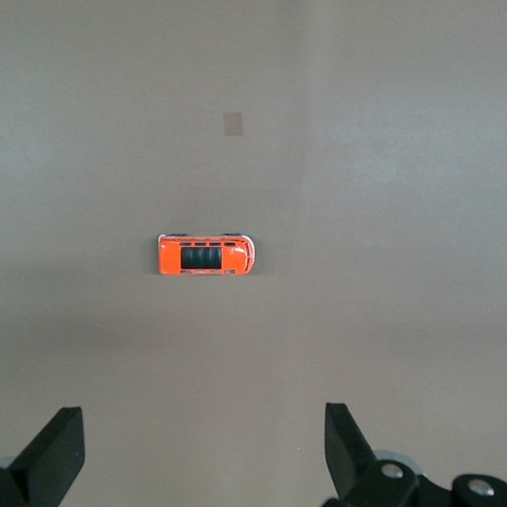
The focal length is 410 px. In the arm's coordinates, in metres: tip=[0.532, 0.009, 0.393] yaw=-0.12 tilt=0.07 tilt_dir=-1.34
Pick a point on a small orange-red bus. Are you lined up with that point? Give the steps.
Small orange-red bus: at (205, 257)
Spot straight below the gripper: (217, 265)
Error right in the image ≈ -0.015 m
Error up in the image ≈ 0.009 m
Image right, in the arm's axes = (cos(yaw), sin(yaw)) = (cos(-0.12), sin(-0.12)) = (0.993, -0.120)
Image up, in the arm's axes = (-sin(yaw), cos(yaw)) = (0.120, 0.993)
Move = error right × image right + error up × image up = -0.015 × (0.993, -0.120) + 0.009 × (0.120, 0.993) = (-0.014, 0.011) m
Target = tip + move = (0.532, 0.009) + (-0.014, 0.011) = (0.518, 0.020) m
Length of the move = √((-0.014)² + 0.011²) = 0.018 m
Lined up (within 0.02 m)? 0.018 < 0.02, so yes
